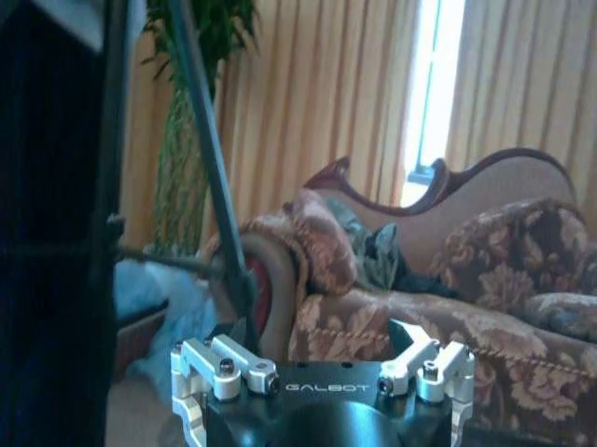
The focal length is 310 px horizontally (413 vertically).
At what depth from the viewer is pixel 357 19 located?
2.313m

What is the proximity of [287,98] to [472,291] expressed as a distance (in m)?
1.626

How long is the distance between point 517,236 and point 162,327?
1784 mm

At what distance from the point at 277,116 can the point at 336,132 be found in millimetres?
463

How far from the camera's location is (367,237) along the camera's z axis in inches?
59.94

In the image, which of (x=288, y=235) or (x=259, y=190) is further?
(x=259, y=190)

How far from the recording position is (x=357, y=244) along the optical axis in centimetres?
153.7

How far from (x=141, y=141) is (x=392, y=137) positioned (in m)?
1.939

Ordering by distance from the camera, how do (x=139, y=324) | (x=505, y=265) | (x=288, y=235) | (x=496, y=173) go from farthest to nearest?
(x=496, y=173) → (x=505, y=265) → (x=139, y=324) → (x=288, y=235)

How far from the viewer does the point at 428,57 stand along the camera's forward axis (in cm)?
242.1

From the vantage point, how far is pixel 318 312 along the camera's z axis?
0.989 m

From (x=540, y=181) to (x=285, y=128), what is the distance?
66.06 inches

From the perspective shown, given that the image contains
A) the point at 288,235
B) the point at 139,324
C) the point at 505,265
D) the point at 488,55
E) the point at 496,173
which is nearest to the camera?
the point at 288,235

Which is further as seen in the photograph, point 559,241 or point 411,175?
point 411,175

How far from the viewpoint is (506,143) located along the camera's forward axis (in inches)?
90.98

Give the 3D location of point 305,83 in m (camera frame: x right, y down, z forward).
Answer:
(0.016, -0.831, 2.350)

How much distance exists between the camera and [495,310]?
4.651 ft

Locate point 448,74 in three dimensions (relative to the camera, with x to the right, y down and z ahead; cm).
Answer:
(114.2, -89.6, 238.5)

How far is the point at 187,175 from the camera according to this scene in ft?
6.095

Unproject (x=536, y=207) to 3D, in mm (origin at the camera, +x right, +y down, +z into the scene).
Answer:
(1203, -73, 1555)

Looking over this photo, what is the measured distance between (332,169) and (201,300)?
3.110 feet

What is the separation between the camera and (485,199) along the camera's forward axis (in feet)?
5.789

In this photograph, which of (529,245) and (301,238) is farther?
(529,245)
